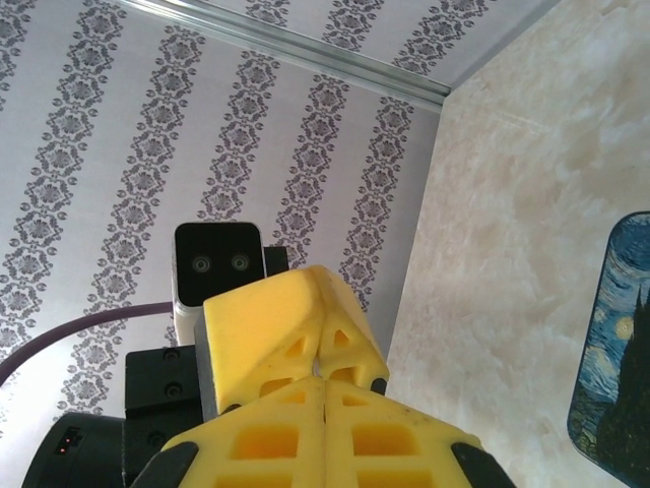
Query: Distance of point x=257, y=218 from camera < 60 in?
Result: yes
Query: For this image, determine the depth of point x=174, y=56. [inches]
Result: around 27.2 in
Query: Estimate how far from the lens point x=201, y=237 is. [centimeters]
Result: around 19.2 cm
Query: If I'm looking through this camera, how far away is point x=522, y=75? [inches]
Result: around 19.1 in
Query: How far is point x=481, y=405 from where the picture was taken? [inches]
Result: around 16.0 in
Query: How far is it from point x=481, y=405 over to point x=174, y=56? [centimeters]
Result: around 71.2 cm
